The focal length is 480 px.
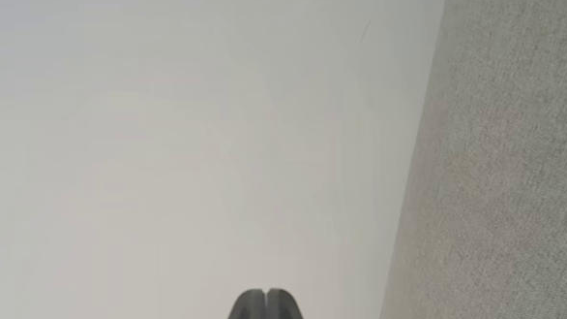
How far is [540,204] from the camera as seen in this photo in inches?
7.60

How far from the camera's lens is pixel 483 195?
0.234 m

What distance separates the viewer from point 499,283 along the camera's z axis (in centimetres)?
21.2

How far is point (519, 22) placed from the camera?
0.226m

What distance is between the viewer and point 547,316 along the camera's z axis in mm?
180

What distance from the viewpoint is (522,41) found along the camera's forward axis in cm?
22.0

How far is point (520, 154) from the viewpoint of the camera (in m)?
0.210

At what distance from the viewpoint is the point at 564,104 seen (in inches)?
7.41

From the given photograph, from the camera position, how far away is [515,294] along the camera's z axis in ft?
0.654
